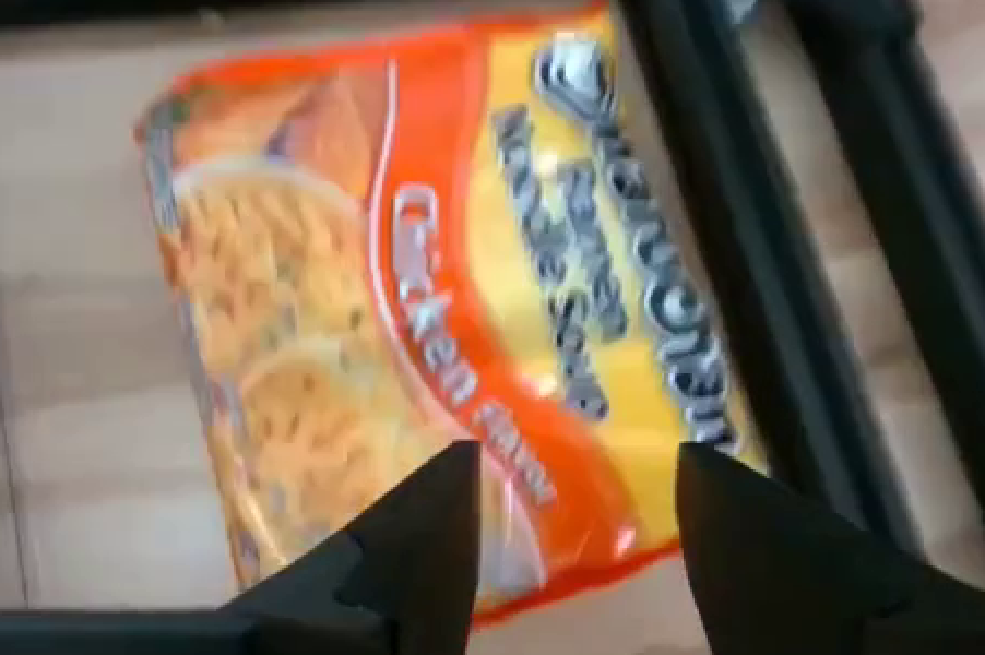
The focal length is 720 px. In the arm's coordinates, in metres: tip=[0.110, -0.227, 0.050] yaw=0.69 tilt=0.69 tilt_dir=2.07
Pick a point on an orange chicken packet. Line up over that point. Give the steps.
Orange chicken packet: pixel (429, 348)
Going straight down, the gripper lands at: (558, 488)
Offset right in the image ≈ -0.024 m
Offset up in the image ≈ 0.025 m
Image right, in the arm's axes = (cos(yaw), sin(yaw)) = (cos(0.69), sin(0.69)) = (0.771, 0.637)
Image up, in the arm's axes = (-sin(yaw), cos(yaw)) = (-0.637, 0.771)
Move = offset right · image right + offset up · image up = -0.024 · (0.771, 0.637) + 0.025 · (-0.637, 0.771) = (-0.034, 0.004) m
New position = tip + move = (0.110, -0.227) + (-0.034, 0.004) = (0.076, -0.223) m
Length of the move = √((-0.034)² + 0.004²) = 0.034 m
Lined up before the move (within 0.02 m)? 0.034 ≥ 0.02, so no
